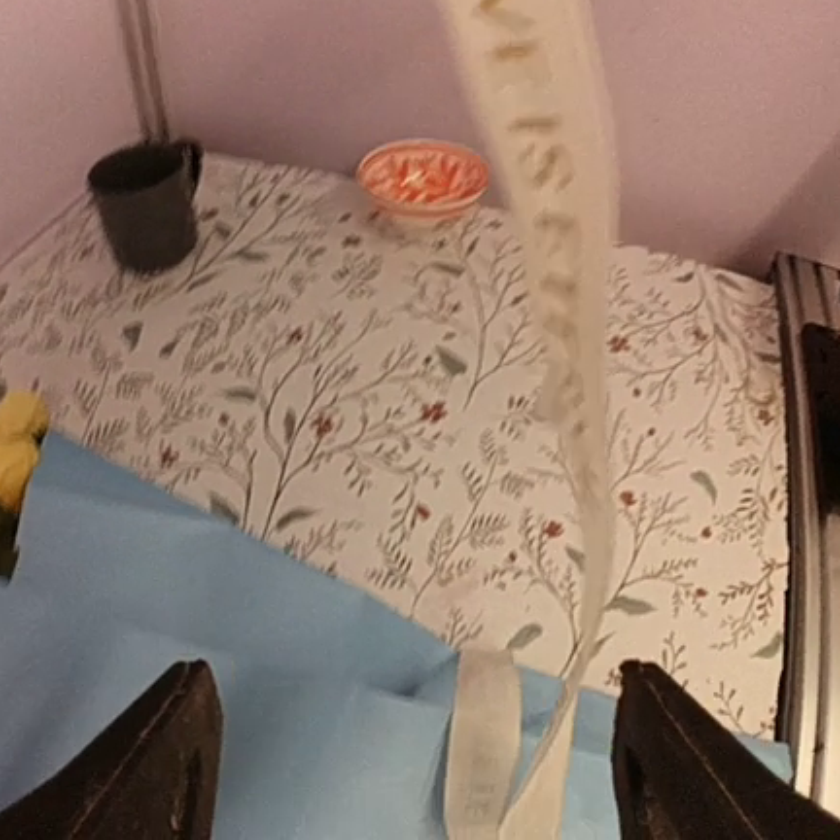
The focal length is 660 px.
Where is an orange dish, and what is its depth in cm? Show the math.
Location: (422, 177)
Endpoints: (358, 181), (489, 181)
Size in the image = 489 - 358 = 131 px
Physical size ≈ 11.5 cm
Distance = focal length * physical size / size in the image = 660 * 11.5 / 131 = 57.9 cm
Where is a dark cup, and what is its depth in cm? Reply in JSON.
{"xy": [144, 203], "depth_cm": 50.0}
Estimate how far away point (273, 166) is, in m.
0.68
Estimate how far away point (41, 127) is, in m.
0.58
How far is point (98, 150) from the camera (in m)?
0.68
